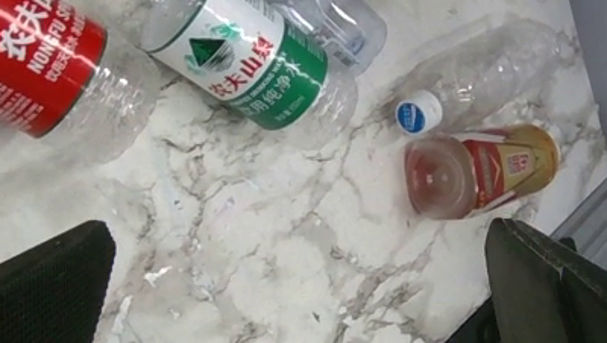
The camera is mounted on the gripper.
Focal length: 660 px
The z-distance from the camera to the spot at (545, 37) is 63.4 cm.
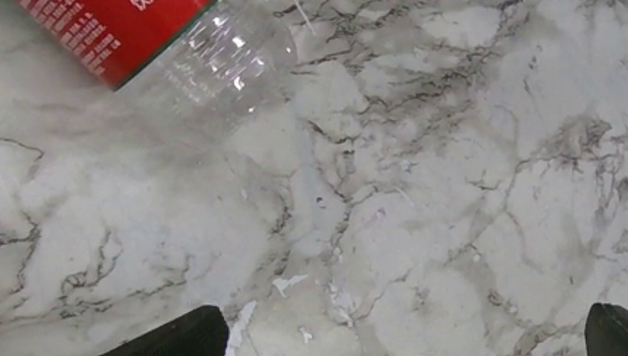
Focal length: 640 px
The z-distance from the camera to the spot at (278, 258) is 29.6 cm.
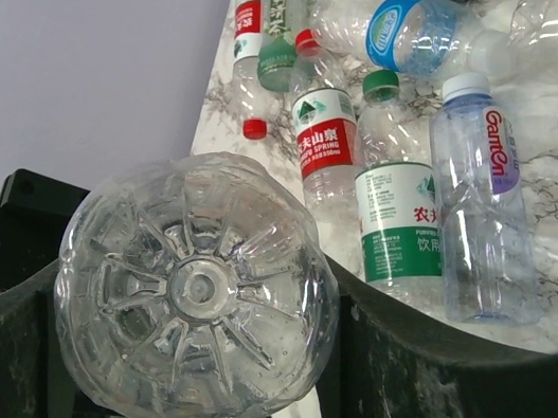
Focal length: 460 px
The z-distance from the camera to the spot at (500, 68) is 35.0 cm.
